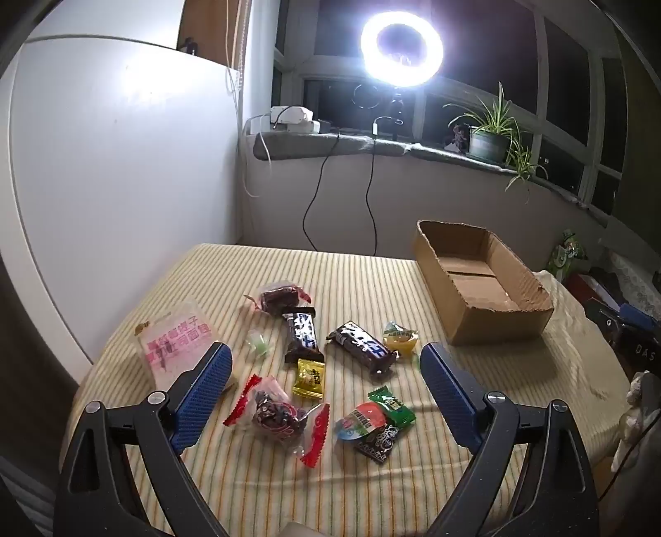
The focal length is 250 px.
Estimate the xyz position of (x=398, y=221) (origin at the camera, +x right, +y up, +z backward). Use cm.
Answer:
(21.5, 15.9, -72.6)

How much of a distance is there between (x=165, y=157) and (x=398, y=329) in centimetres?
45.3

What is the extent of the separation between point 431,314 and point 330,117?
1338 millimetres

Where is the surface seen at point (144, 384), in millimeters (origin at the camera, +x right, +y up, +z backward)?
(-190, -115, -198)

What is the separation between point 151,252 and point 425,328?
436mm

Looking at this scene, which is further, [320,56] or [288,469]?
[320,56]

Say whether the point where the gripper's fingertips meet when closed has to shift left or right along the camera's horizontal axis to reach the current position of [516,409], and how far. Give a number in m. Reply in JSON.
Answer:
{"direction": "right", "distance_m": 0.060}

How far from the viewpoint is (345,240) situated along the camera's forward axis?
0.761m

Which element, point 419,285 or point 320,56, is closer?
point 419,285

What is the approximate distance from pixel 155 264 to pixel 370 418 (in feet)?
1.319

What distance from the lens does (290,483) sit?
0.144 meters

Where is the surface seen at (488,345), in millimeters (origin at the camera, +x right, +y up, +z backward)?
(214, -94, -277)

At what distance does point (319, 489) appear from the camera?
0.142m

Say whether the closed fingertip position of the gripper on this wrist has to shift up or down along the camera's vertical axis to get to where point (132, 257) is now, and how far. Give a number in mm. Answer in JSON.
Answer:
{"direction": "up", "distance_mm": 60}

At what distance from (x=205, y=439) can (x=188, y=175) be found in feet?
1.525

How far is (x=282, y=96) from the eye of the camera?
1.095 meters

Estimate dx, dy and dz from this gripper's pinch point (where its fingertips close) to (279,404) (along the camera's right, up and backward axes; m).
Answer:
(-0.037, -0.068, -0.050)

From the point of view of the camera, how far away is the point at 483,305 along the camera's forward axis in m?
0.334

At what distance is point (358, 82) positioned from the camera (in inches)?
44.15

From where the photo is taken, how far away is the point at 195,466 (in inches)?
5.61

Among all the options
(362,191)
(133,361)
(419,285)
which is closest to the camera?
(133,361)

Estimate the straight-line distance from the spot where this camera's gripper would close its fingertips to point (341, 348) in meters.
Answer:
0.154

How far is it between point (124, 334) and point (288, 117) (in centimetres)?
64.2

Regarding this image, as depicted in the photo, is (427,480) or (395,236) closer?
(427,480)

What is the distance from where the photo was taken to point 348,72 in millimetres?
1059

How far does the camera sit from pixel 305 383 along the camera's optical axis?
0.216 m

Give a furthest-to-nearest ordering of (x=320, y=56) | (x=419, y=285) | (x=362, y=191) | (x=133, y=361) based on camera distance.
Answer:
1. (x=320, y=56)
2. (x=362, y=191)
3. (x=419, y=285)
4. (x=133, y=361)
